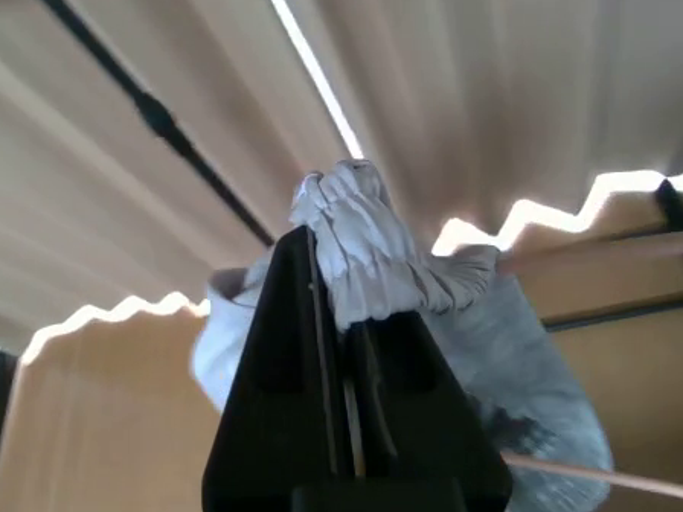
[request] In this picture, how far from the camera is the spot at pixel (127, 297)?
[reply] Around 142.2 cm.
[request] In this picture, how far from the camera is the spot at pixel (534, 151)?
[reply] Around 100.5 cm.
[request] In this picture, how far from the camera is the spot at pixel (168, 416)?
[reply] Around 137.0 cm.
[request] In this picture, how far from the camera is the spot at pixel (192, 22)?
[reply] Around 68.9 cm.
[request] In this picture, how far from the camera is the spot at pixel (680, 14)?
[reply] Around 78.4 cm.
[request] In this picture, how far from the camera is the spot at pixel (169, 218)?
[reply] Around 108.5 cm.
